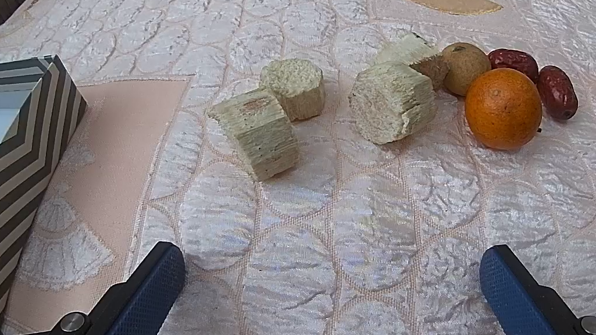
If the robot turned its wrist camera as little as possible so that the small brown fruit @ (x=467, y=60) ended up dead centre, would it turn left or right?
right
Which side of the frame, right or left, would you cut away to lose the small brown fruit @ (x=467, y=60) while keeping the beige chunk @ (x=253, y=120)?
right
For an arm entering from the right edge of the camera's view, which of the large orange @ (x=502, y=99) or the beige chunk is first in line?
the large orange
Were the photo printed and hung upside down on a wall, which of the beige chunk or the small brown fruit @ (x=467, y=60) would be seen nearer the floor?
the small brown fruit
